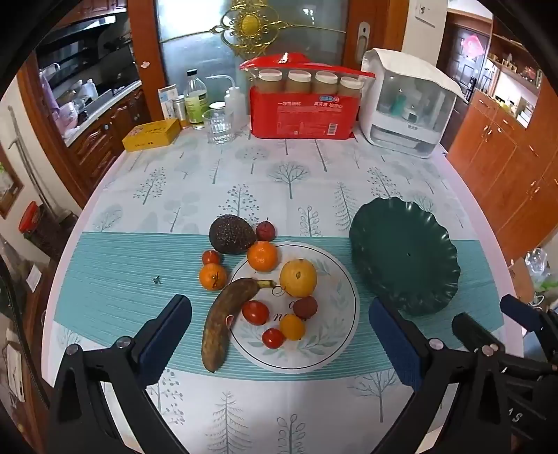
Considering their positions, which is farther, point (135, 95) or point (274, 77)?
point (135, 95)

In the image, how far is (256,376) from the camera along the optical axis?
0.786 feet

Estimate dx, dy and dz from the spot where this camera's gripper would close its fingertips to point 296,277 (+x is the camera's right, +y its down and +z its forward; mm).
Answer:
(25, 18, 143)

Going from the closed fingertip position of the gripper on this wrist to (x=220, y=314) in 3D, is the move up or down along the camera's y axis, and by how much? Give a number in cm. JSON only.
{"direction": "down", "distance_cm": 6.5}

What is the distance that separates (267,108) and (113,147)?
1491 mm

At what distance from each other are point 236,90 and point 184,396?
69.4cm

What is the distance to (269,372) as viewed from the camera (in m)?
0.243

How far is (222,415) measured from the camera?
20.3 centimetres

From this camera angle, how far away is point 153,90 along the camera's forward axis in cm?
52.5

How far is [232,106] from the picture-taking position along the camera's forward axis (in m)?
0.521

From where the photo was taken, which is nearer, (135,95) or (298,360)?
(298,360)

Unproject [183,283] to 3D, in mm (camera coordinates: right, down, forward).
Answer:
(-149, 73, 312)

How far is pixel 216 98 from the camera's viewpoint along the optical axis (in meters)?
0.562

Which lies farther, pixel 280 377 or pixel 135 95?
pixel 135 95

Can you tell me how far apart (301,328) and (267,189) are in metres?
0.280

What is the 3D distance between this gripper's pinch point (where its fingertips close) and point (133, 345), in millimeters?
89

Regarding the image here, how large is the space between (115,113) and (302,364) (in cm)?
192.8

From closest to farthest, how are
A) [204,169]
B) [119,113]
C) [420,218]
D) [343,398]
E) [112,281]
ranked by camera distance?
[343,398] < [112,281] < [420,218] < [204,169] < [119,113]

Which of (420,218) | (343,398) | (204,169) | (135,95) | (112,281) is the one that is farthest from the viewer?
(135,95)

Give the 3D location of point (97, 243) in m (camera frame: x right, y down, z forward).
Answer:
(-0.393, 0.016, 0.344)

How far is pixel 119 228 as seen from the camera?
1.208ft

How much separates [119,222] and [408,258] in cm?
58.7

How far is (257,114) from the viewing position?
0.476 meters

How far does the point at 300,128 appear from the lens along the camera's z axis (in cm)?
51.6

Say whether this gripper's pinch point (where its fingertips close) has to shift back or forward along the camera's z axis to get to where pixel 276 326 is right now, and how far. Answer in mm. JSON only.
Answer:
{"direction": "forward", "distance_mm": 150}

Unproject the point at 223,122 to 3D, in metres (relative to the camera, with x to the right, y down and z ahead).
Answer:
(-0.145, -0.304, 0.499)

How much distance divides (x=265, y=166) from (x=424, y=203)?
0.396 metres
